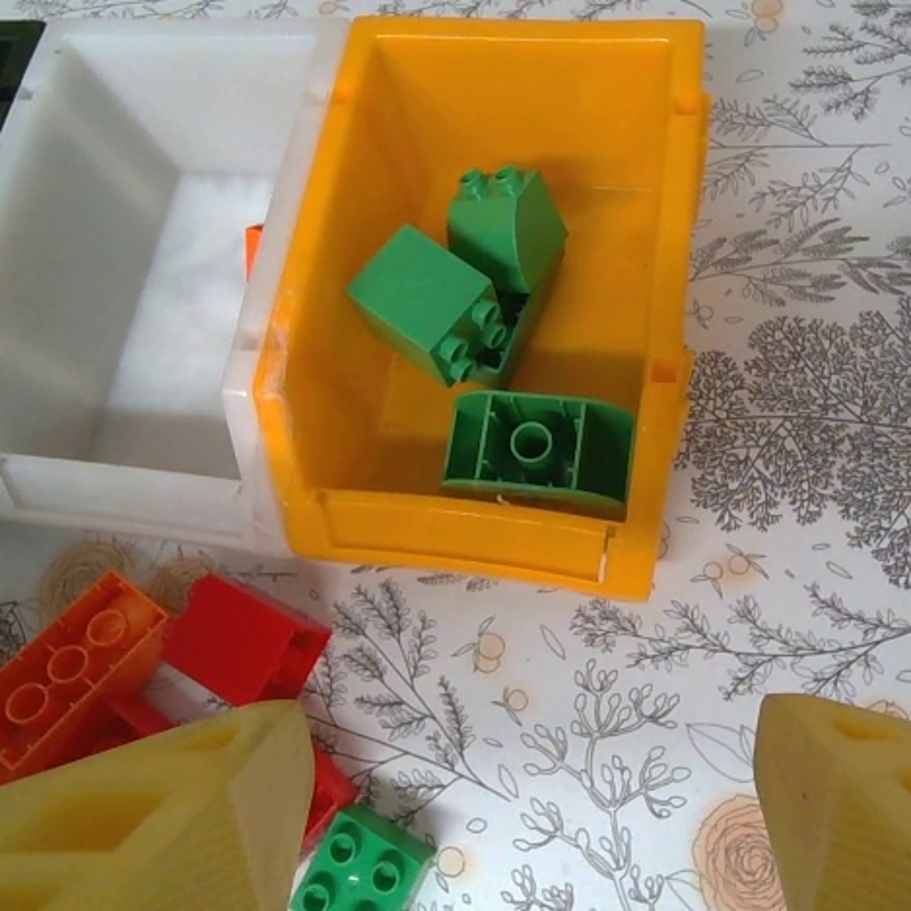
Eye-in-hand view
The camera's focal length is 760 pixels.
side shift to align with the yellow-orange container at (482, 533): 13 mm left
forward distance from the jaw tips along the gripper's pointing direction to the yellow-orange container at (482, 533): 133 mm
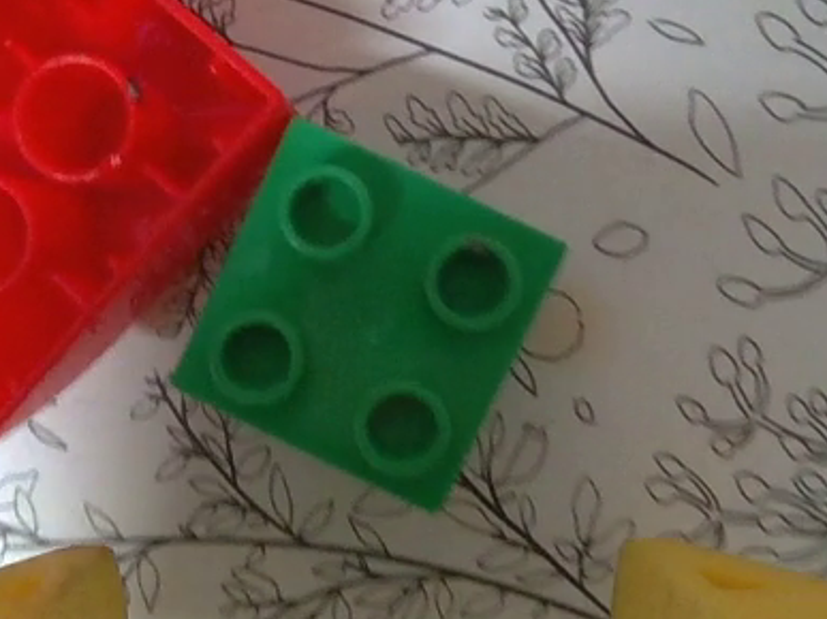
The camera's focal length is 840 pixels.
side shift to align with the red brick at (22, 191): 35 mm left
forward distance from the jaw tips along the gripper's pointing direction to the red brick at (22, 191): 11 mm
